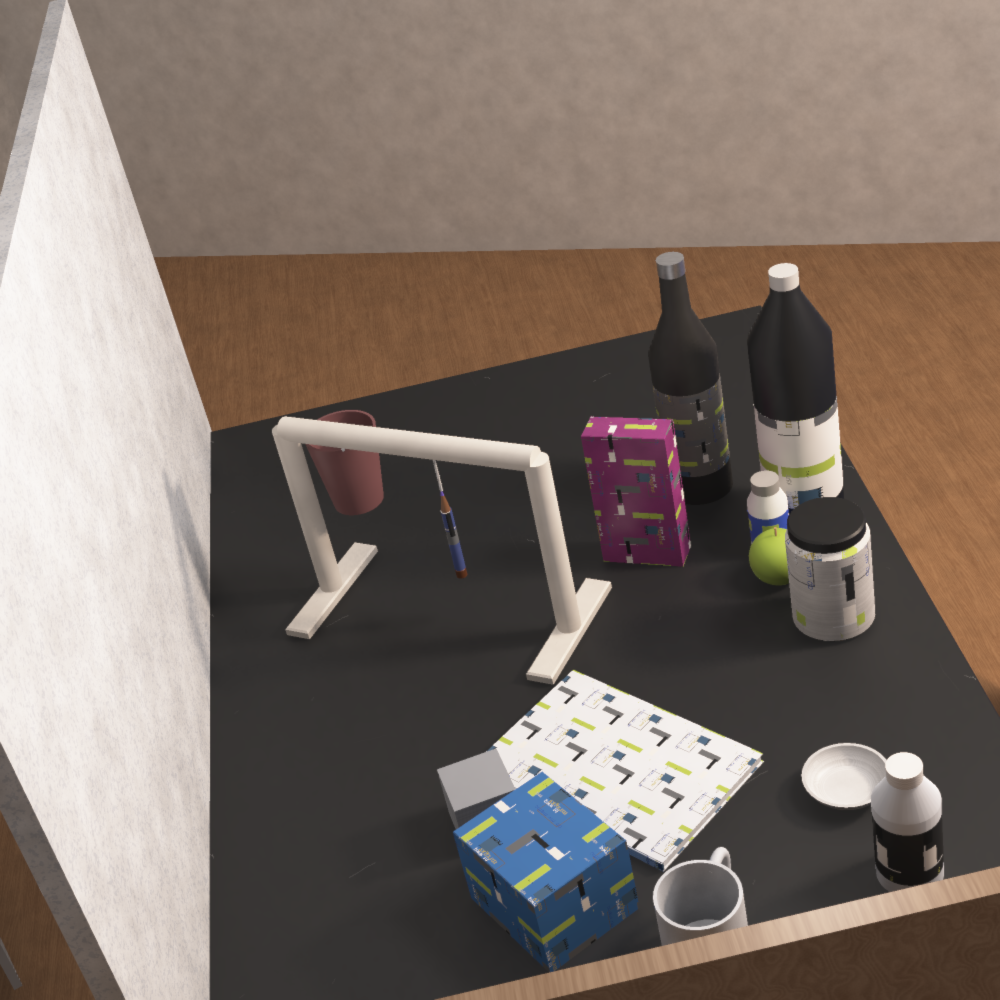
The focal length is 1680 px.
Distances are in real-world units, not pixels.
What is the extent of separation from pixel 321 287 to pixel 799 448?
2840 millimetres

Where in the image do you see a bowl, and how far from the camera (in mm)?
(843, 775), 1553 mm

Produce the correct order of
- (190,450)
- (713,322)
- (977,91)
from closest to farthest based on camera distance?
(190,450)
(713,322)
(977,91)

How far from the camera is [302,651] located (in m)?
1.848

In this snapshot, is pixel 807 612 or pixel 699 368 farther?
pixel 699 368

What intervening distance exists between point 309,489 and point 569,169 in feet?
8.462

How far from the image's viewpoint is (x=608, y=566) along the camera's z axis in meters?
1.872

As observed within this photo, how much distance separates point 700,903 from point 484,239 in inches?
125.45

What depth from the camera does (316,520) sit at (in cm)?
184.9

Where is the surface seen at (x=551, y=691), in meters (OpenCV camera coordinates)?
(0.052, 0.195, 1.706)

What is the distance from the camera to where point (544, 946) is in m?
1.414

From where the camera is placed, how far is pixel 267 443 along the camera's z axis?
221.1 cm

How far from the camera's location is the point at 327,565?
1.884m

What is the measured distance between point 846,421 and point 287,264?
1.765 m

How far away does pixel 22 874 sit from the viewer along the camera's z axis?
2.884 metres

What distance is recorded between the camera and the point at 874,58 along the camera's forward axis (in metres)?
3.839

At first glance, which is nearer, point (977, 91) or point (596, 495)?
point (596, 495)

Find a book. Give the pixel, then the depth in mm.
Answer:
(628, 764), 1604 mm

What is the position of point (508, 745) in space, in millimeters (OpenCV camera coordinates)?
(8, 242, 1654)
